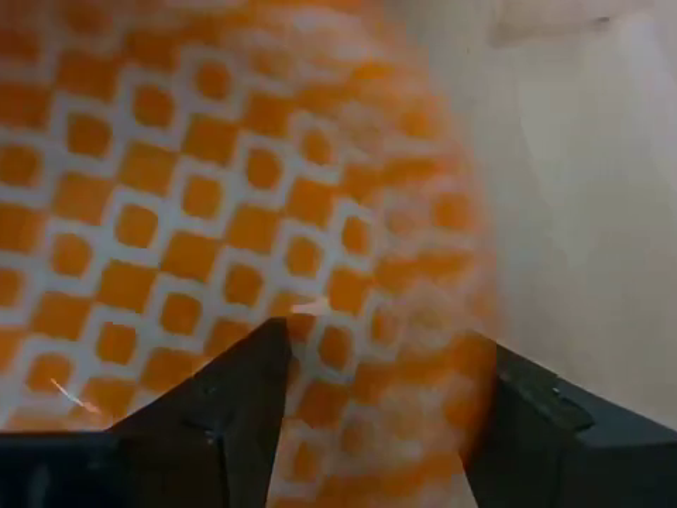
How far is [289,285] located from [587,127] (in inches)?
3.53

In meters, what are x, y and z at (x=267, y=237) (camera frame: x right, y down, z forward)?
(-0.016, -0.004, 0.105)

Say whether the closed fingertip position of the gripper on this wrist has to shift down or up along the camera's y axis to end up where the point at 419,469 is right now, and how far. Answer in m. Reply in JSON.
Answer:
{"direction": "down", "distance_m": 0.025}

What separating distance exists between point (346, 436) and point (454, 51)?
0.339 ft

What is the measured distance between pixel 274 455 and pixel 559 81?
0.118 metres

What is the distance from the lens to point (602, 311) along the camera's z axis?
0.119 m

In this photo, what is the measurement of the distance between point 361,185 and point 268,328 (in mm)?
39

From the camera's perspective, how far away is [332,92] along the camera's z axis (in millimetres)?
106

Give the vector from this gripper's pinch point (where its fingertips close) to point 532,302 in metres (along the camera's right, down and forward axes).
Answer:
(0.044, -0.008, 0.009)

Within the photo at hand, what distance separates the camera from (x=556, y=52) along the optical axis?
4.96 inches

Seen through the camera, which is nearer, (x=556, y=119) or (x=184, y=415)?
(x=184, y=415)

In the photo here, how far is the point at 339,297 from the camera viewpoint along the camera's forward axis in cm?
10.2

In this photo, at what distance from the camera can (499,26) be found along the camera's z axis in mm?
127

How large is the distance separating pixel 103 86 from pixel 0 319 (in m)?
0.055

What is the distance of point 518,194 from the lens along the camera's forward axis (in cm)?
12.2

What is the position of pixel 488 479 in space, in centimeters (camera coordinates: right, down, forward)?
(2.6, 3.9, 8.0)

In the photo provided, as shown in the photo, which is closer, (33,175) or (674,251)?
(33,175)

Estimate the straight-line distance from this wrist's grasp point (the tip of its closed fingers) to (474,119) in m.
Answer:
0.066

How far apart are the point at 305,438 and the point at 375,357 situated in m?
0.023

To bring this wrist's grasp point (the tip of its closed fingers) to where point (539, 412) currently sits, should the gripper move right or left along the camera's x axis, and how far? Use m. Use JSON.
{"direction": "right", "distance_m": 0.023}

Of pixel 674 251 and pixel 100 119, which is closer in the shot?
pixel 100 119

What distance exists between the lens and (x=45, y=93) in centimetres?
9.5

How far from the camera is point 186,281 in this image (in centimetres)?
10.1

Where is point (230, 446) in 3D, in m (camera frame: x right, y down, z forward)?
(-0.015, 0.026, 0.061)

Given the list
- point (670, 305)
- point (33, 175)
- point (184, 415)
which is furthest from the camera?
point (670, 305)

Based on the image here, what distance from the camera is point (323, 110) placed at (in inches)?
4.19

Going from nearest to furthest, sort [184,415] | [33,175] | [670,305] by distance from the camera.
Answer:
1. [184,415]
2. [33,175]
3. [670,305]
